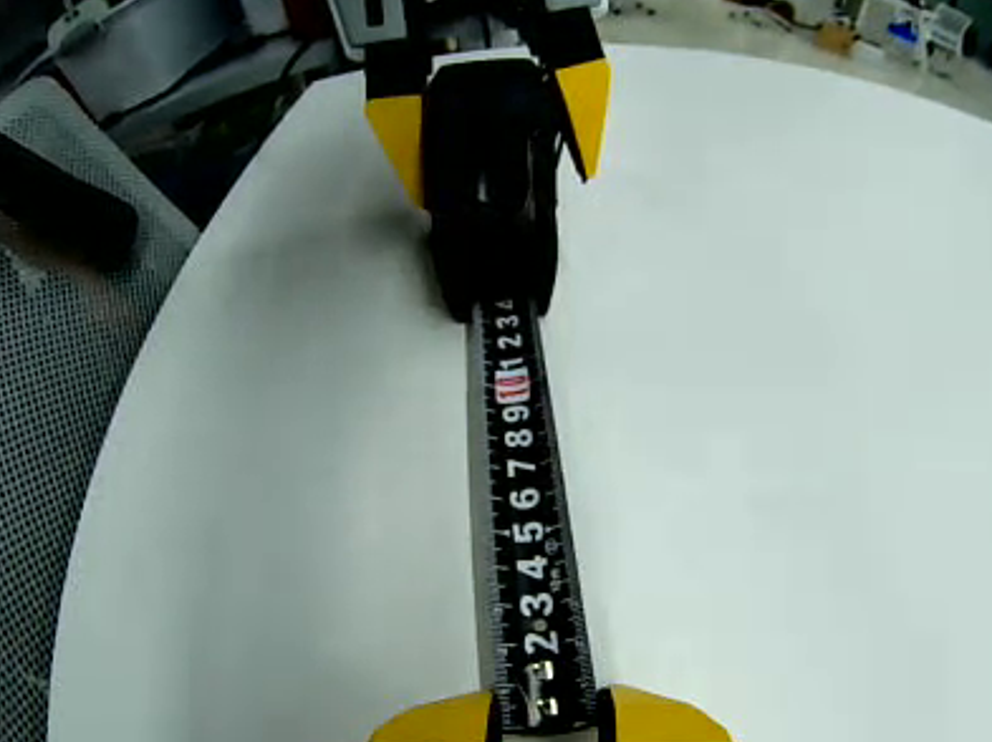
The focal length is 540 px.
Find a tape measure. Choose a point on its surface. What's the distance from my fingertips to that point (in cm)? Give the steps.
Where the fingertips would meet: at (568, 671), depth ≈ 12.5 cm
Tape measure: at (536, 606), depth ≈ 12.9 cm
Ahead = object depth - fingertip depth = 12.9 - 12.5 = 0.4 cm
Right of the fingertips ≈ -0.8 cm
Down from the fingertips ≈ -1.7 cm
Total distance = sqrt(ahead^2 + right^2 + down^2) = sqrt(0.4^2 + (-0.8)^2 + (-1.7)^2) = 1.9 cm
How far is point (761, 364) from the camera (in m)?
0.182
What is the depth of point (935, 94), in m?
2.301
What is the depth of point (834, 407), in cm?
17.1
